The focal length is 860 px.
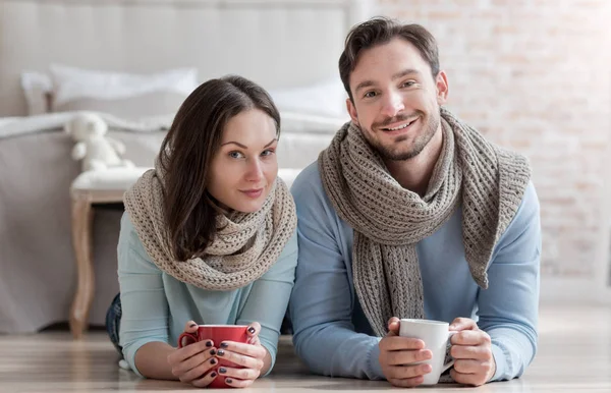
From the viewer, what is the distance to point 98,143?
2.89 m

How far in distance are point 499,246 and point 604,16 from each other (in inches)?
121

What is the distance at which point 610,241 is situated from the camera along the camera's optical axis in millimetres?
4492

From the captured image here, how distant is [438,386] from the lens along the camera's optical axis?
1704 millimetres

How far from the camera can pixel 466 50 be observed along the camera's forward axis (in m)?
4.60

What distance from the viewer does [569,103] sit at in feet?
14.9

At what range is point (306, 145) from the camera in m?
3.05

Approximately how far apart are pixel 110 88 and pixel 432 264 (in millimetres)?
2638

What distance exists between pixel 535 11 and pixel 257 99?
318 cm

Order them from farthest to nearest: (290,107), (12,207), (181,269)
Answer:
(290,107) → (12,207) → (181,269)

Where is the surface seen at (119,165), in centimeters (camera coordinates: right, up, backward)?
(-63, 11, -292)

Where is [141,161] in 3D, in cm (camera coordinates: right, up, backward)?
(-59, 13, -306)

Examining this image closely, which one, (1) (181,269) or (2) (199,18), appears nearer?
(1) (181,269)

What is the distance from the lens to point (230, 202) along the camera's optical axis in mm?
1782

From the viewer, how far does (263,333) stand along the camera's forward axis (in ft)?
5.90

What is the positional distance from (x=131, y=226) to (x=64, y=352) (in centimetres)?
73

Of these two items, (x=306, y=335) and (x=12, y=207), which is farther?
(x=12, y=207)

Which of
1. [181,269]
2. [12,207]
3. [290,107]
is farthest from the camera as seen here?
[290,107]

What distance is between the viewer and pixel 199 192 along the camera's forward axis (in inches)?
68.6

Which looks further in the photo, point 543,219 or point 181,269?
point 543,219

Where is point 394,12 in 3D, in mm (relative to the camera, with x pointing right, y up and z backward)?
(483, 996, -4637)

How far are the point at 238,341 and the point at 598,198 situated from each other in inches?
133

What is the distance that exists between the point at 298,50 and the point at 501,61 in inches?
43.0
